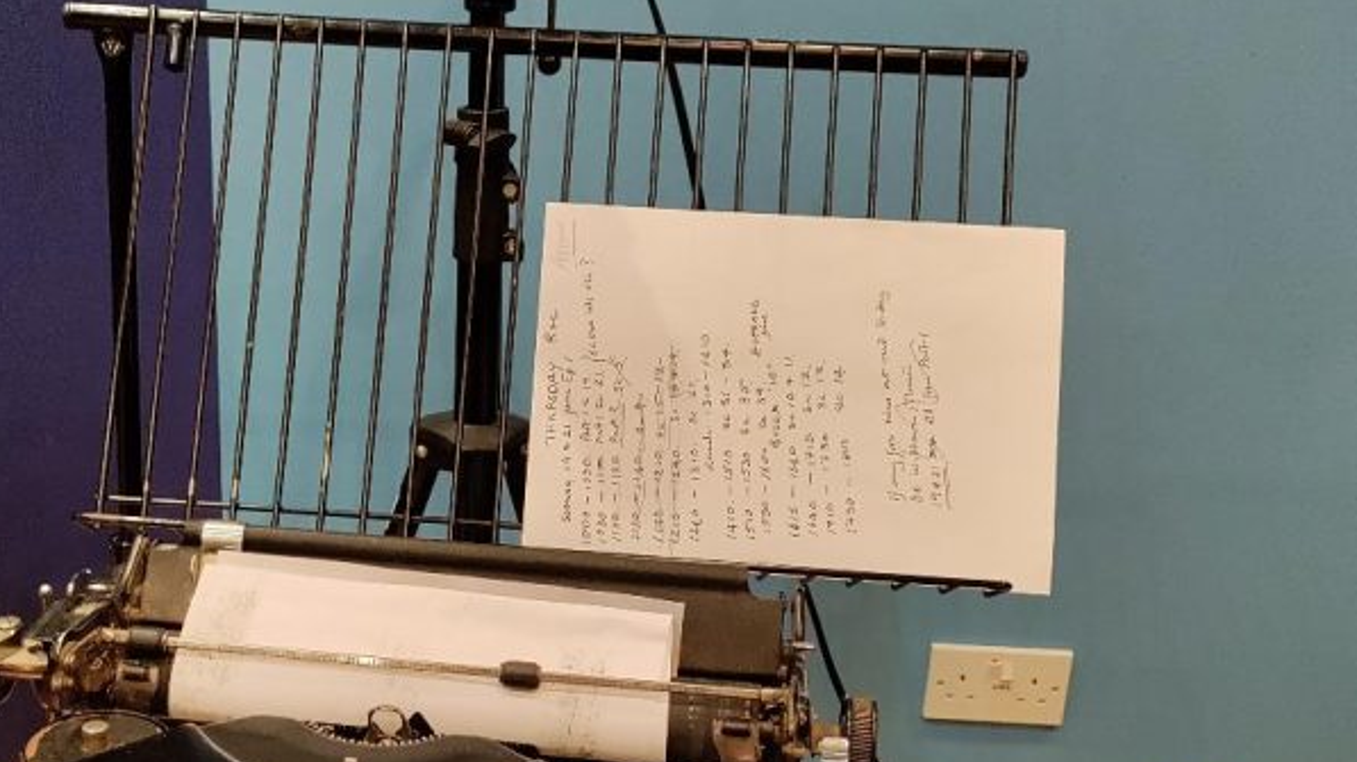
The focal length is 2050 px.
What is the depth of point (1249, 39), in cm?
157.5
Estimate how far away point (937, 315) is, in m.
1.12
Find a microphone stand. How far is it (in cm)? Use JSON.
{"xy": [485, 114], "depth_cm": 118.0}
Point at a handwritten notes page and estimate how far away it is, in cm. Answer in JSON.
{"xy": [796, 392], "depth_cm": 112.0}
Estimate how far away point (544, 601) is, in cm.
102.4
